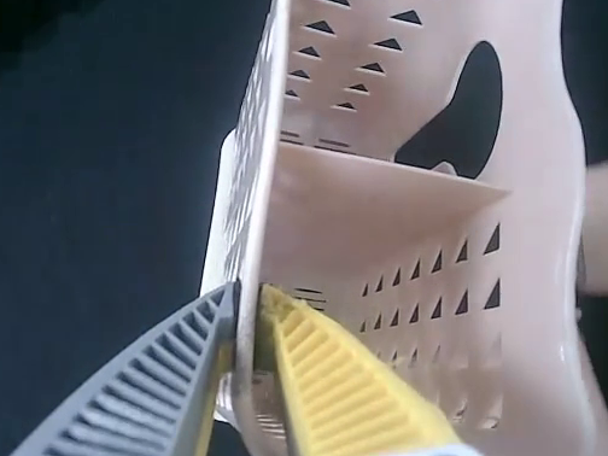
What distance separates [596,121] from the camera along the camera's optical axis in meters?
0.288

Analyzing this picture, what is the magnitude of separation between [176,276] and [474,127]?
0.609 feet

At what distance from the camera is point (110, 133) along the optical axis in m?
0.352

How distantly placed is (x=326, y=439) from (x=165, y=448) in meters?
0.025

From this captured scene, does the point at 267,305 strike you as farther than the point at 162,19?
No

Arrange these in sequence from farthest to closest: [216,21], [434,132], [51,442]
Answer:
[216,21], [434,132], [51,442]

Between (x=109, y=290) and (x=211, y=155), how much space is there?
0.100 m

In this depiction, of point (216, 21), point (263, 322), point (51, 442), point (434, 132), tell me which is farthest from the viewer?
point (216, 21)

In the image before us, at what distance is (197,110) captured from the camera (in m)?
0.339

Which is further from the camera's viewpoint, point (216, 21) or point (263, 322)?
point (216, 21)

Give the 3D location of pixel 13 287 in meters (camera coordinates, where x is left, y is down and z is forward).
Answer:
(0.181, 0.037, 0.342)

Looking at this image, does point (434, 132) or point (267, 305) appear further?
point (434, 132)

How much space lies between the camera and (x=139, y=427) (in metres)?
0.086

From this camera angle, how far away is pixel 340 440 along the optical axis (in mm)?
86

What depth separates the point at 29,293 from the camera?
1.109ft

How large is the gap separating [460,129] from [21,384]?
0.957 ft

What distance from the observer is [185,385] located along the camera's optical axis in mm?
96

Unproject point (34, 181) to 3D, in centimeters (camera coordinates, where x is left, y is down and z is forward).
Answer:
(17.7, -3.0, 35.9)

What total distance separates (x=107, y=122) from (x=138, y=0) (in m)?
0.092

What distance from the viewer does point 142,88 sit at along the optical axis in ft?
1.166

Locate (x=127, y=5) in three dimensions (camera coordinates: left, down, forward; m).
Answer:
(0.123, -0.155, 0.379)

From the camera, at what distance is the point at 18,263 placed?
0.346 meters
